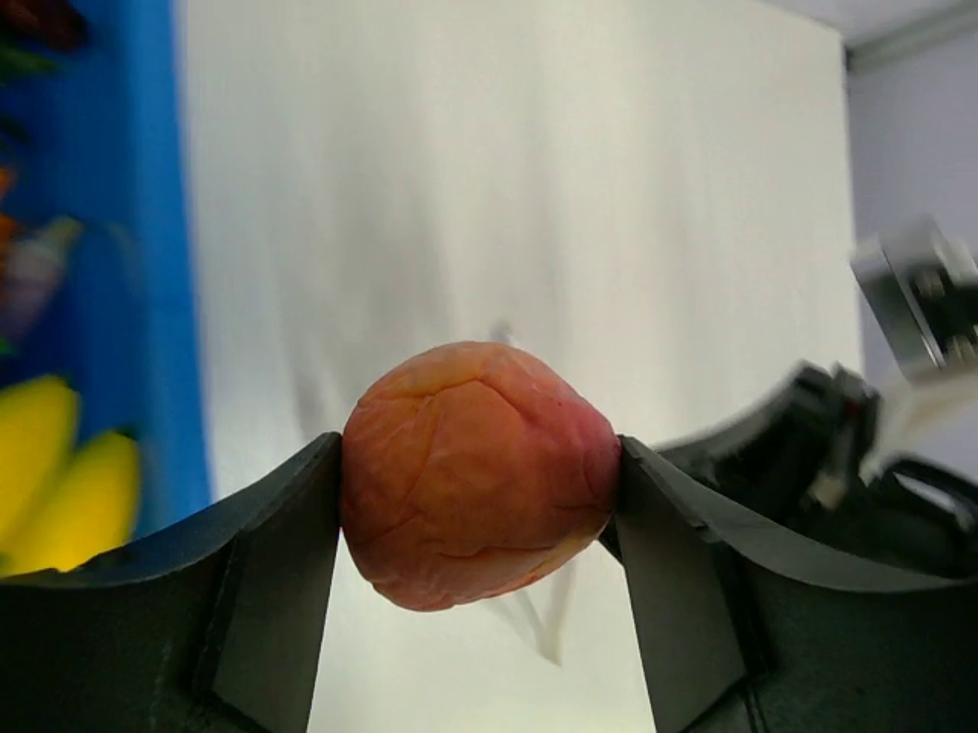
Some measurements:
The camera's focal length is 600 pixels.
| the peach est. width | 6.3cm |
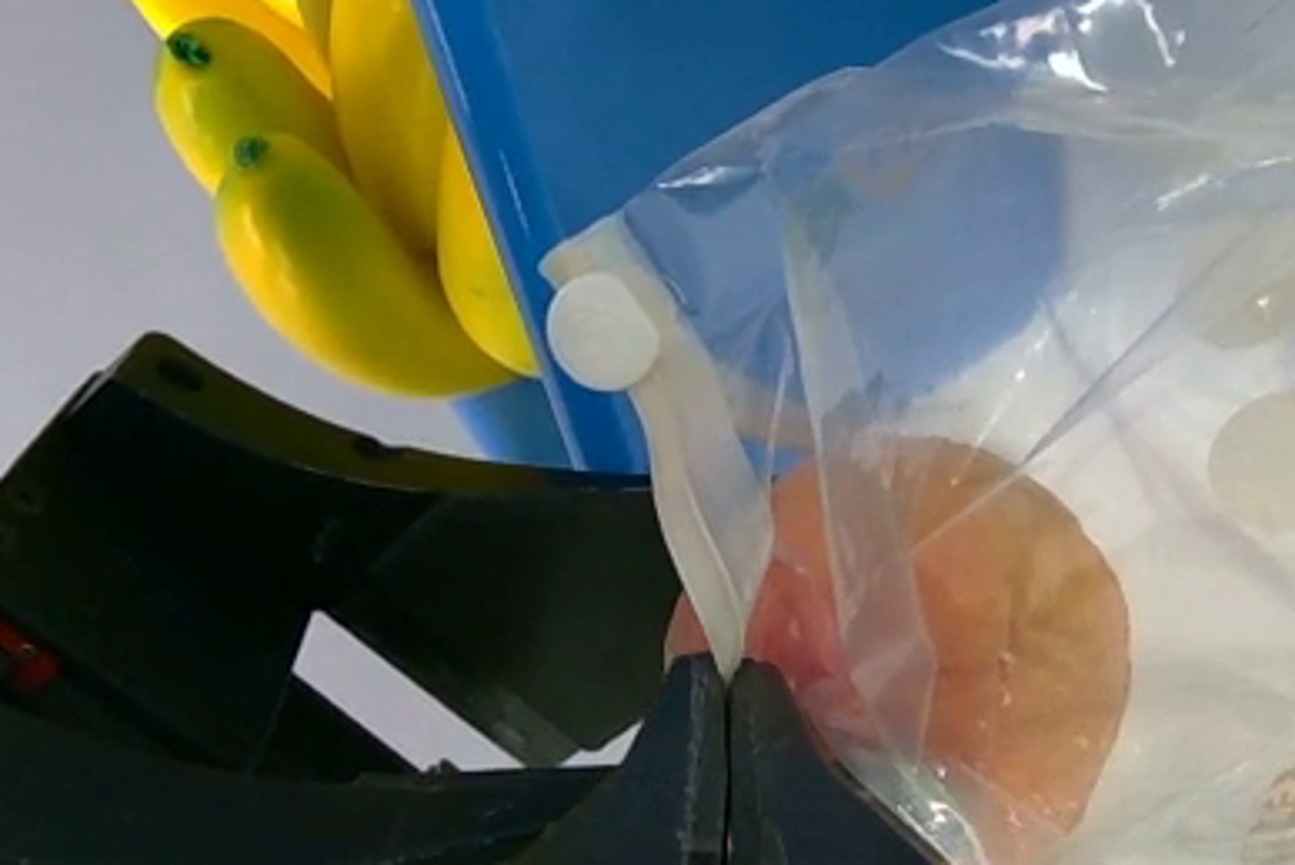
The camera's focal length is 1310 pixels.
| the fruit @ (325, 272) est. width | 3.0cm |
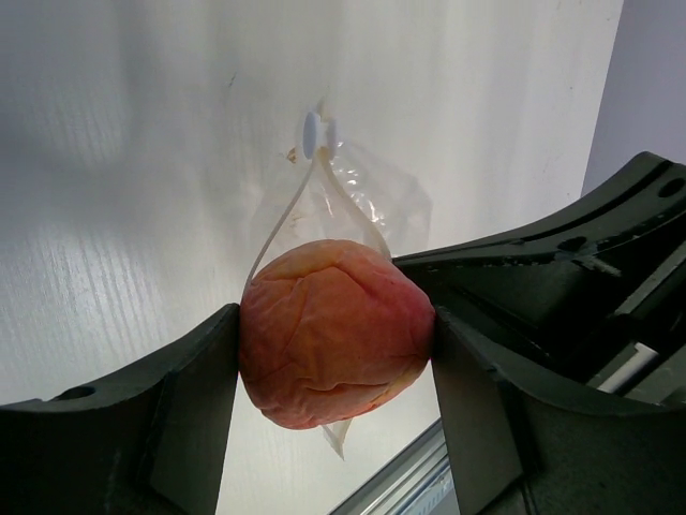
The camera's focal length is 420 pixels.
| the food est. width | 6.2cm |
